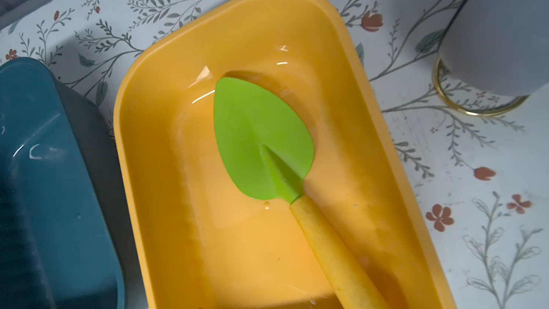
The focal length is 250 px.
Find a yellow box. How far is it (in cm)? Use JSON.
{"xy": [158, 205], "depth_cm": 19.3}
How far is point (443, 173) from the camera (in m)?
0.181
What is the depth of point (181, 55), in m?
0.188
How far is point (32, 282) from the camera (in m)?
0.254
